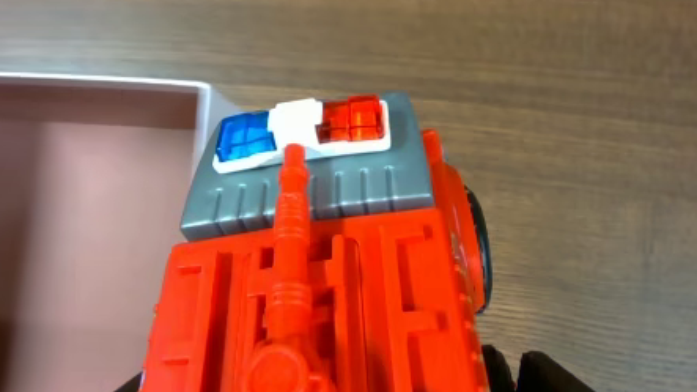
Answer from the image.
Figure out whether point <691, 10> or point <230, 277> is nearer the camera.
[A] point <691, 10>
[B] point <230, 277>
B
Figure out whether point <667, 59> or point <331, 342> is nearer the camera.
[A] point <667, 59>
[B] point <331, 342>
B
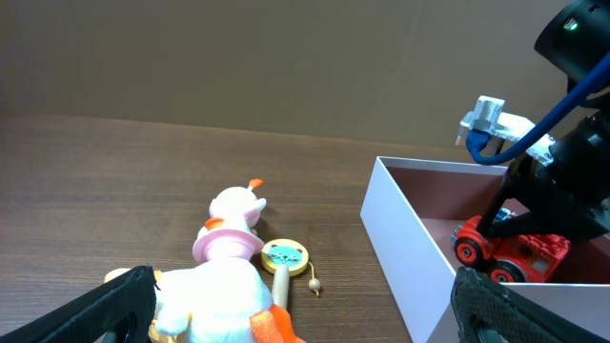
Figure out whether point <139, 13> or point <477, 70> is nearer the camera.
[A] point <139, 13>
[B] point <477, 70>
A
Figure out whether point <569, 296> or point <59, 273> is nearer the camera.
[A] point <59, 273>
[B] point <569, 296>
B
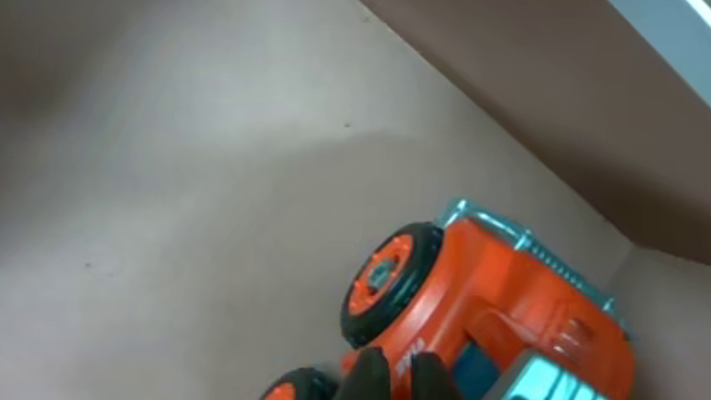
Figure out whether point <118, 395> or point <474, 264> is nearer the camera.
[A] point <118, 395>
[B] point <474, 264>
B
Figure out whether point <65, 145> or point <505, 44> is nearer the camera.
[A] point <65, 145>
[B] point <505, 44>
B
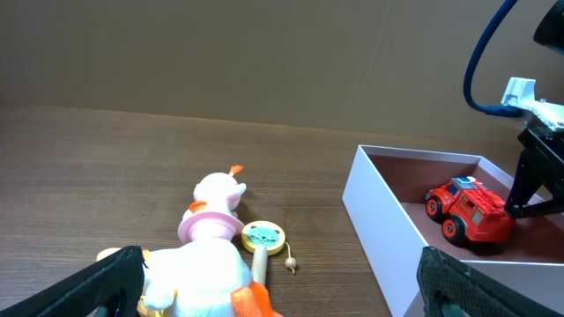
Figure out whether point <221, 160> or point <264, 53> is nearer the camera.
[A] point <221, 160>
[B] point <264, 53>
A
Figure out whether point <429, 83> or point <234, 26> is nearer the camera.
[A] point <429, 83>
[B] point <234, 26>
B
